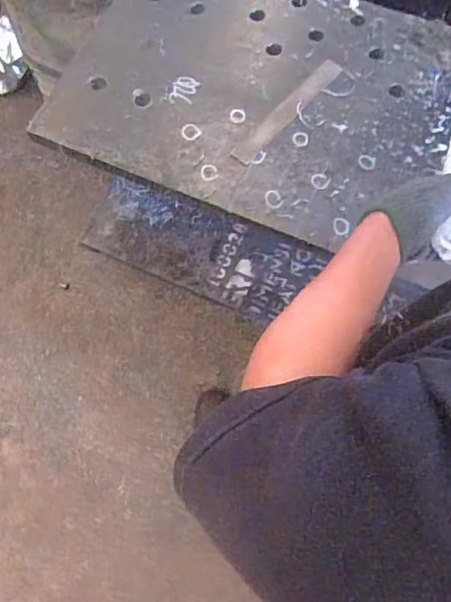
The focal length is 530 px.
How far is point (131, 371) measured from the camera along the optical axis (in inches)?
56.29

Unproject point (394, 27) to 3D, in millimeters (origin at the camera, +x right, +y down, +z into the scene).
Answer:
(265, -434, 875)

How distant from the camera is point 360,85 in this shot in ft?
2.73

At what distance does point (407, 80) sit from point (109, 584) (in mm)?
1250

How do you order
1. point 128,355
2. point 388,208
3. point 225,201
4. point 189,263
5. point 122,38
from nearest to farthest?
point 388,208 → point 225,201 → point 122,38 → point 189,263 → point 128,355

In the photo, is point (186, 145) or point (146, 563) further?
point (146, 563)

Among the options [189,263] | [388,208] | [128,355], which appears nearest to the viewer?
[388,208]

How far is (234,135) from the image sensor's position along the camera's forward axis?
78.4cm

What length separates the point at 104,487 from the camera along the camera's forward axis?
4.380ft

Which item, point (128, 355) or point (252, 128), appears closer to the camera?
point (252, 128)

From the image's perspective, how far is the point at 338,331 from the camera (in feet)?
1.46

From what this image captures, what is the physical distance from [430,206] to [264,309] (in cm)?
58.0

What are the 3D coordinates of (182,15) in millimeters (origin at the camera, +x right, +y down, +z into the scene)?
(-72, -467, 867)

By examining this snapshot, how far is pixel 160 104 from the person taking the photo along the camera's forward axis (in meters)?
0.80

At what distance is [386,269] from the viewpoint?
49.0 cm

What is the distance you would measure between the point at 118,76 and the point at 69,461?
3.122 feet

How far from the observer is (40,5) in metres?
1.24

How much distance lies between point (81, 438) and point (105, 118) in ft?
2.86

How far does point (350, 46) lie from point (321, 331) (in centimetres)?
61.3

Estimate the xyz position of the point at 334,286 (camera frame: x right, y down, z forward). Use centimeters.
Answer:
(9.4, -1.3, 47.7)

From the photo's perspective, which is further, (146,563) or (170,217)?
(146,563)

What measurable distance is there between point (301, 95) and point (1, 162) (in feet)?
3.99

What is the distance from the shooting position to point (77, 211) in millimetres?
1618
